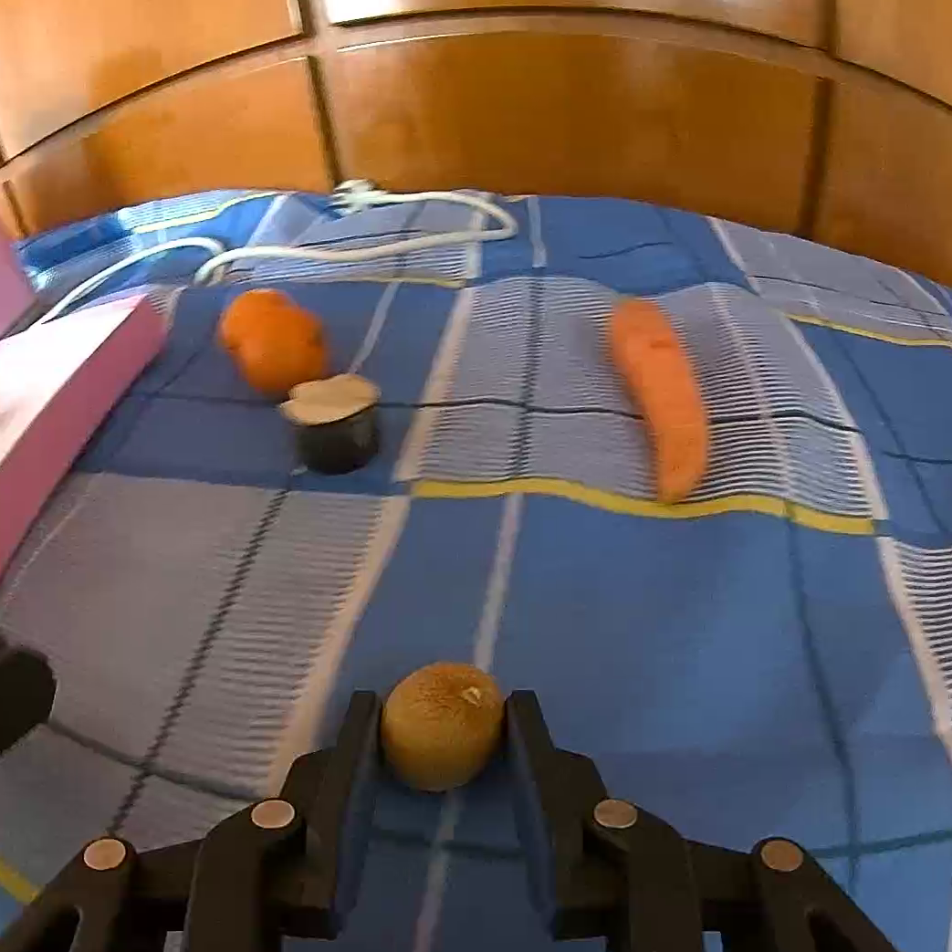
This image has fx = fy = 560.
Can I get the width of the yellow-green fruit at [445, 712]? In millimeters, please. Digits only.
25

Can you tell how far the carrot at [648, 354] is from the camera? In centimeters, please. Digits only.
19.0

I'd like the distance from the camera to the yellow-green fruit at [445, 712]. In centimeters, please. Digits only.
10.9

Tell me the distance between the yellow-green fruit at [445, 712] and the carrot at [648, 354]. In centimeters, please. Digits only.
15.4

